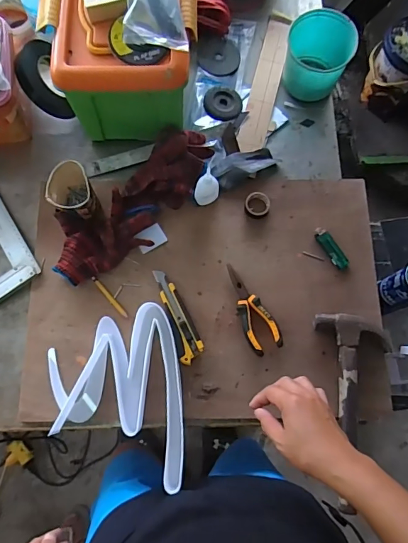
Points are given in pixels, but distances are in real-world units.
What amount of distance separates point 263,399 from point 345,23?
2.183 ft

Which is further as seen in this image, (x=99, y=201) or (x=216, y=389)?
(x=99, y=201)

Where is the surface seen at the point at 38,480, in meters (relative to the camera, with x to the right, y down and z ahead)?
(-0.516, 0.652, 1.282)

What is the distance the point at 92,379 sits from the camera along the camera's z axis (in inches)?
26.12

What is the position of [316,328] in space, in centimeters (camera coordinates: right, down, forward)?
(18.4, 9.4, 67.8)

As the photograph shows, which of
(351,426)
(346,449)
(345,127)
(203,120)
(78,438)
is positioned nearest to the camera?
(346,449)

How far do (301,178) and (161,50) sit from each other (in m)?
0.340

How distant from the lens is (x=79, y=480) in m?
1.288

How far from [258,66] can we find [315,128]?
0.176m

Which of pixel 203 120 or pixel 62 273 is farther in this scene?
pixel 203 120

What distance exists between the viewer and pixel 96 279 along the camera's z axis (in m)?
0.710

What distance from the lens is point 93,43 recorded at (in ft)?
2.083

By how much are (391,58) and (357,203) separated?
84.9cm

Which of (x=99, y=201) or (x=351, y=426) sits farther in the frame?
(x=99, y=201)

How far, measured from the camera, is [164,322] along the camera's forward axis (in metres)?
0.670

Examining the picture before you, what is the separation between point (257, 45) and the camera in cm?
85.3

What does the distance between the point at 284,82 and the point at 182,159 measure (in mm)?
286

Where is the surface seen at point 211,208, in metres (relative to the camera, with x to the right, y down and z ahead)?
(0.014, -0.114, 0.745)

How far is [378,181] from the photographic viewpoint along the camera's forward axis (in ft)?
4.938

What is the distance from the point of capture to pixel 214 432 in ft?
4.369

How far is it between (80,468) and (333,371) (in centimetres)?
98.4

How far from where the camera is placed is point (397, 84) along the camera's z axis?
135.1 cm

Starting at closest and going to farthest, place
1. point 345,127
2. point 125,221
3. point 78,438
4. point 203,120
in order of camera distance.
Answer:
point 125,221
point 203,120
point 78,438
point 345,127
